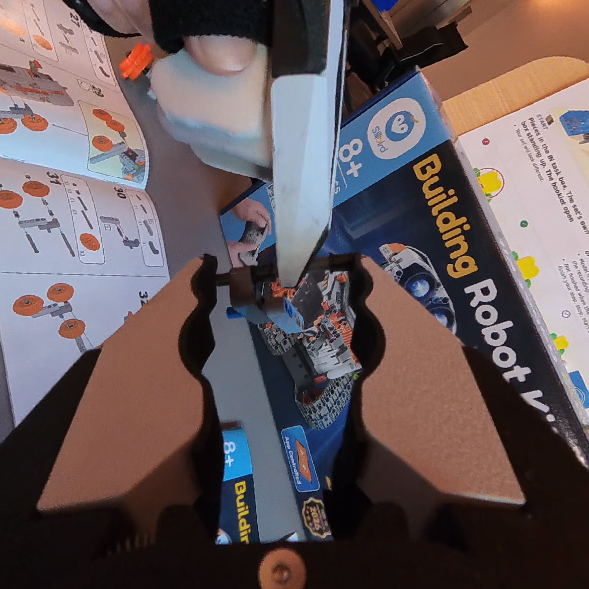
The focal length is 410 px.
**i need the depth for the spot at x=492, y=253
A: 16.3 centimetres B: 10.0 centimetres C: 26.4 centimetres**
C

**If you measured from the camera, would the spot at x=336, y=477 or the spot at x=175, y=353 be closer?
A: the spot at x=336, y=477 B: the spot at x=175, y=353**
B

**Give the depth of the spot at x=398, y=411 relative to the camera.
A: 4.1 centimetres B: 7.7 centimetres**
B

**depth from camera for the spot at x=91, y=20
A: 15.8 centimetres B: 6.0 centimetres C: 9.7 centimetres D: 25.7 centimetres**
A

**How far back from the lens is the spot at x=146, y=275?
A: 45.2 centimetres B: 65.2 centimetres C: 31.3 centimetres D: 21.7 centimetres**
C

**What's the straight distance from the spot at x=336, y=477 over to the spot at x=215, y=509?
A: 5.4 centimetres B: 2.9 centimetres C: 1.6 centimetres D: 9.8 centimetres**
D

